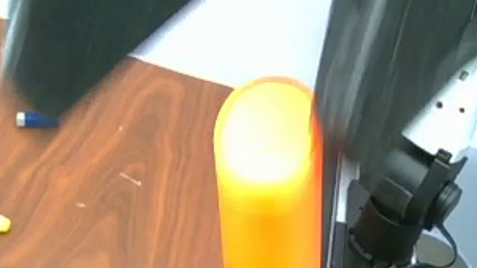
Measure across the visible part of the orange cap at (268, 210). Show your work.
Real size: about 1.5 cm
Edge pixels: (221, 210), (320, 210)
Size in pixels = 320 - 221 = 99 px
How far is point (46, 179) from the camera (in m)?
0.583
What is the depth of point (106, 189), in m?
0.597
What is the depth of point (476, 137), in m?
0.861
